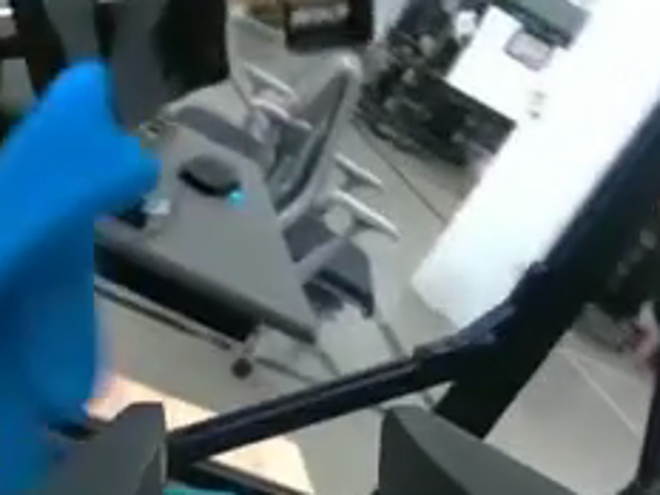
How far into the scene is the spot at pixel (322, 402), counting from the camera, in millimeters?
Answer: 663 mm
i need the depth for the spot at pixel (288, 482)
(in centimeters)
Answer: 81.0 cm
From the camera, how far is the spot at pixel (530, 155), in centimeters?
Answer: 416.8 cm
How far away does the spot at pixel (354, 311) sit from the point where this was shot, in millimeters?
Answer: 3046 mm
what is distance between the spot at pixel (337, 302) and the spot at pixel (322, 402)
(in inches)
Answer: 90.2 in
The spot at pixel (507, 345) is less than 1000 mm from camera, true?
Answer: yes
